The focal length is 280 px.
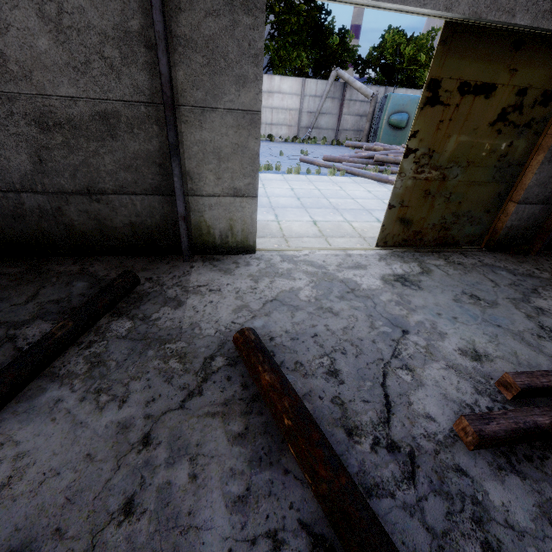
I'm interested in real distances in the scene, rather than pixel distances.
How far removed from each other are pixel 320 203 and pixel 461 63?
480cm

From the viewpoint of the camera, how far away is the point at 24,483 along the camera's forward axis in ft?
7.35

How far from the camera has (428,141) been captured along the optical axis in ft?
16.8

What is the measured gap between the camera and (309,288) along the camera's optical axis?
189 inches

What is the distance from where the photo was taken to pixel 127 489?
7.41 ft

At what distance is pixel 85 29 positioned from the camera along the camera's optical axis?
3.44 m

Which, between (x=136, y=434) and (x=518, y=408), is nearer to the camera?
(x=136, y=434)

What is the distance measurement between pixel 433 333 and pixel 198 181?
4416 mm

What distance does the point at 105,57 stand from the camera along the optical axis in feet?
11.9

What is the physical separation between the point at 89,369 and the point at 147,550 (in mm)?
1912

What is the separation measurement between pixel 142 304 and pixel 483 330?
204 inches

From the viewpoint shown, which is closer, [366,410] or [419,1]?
[366,410]

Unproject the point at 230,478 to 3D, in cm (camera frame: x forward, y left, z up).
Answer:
(238, 39, -174)

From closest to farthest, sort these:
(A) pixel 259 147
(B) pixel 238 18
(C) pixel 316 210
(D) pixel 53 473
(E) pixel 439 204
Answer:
(D) pixel 53 473, (B) pixel 238 18, (A) pixel 259 147, (E) pixel 439 204, (C) pixel 316 210

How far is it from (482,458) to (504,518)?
47cm

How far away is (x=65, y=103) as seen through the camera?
12.5ft

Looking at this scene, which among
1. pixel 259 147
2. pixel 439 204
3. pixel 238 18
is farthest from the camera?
pixel 439 204

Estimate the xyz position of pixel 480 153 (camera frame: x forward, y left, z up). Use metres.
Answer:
(5.41, -4.02, 2.39)

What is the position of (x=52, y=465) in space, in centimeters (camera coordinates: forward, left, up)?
(236, 191, -162)

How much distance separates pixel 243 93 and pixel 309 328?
3574 millimetres

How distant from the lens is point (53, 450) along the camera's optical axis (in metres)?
2.45

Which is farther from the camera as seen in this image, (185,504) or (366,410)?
(366,410)

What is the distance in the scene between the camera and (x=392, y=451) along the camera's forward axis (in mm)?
2662
